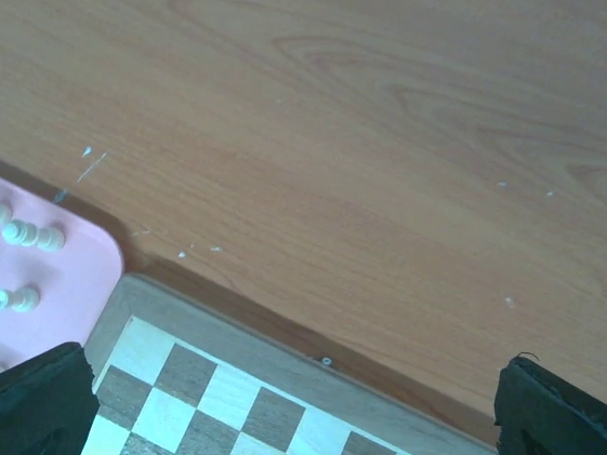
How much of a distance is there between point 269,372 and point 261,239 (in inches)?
3.57

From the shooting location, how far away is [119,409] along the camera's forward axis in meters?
0.259

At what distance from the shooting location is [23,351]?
28.4 cm

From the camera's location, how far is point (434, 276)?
0.302 metres

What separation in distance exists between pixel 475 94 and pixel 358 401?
238mm

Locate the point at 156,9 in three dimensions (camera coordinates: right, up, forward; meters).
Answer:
(-0.116, 0.172, 0.327)

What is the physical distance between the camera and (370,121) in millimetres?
317

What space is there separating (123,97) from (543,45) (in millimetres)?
326

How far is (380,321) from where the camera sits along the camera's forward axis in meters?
0.296

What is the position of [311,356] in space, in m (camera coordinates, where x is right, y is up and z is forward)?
(0.005, -0.088, 0.291)

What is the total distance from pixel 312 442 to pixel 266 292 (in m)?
0.099

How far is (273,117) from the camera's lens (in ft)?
1.036

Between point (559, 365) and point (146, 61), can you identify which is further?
point (146, 61)

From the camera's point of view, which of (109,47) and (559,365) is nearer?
(559,365)

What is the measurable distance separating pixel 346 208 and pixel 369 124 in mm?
66

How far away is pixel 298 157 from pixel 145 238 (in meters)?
0.125

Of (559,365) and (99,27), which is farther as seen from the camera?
(99,27)

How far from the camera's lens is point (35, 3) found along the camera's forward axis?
0.325 meters

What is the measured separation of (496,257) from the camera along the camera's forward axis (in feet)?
0.999

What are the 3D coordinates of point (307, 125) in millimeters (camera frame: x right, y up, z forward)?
(3, 76, 316)

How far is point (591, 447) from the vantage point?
0.211ft
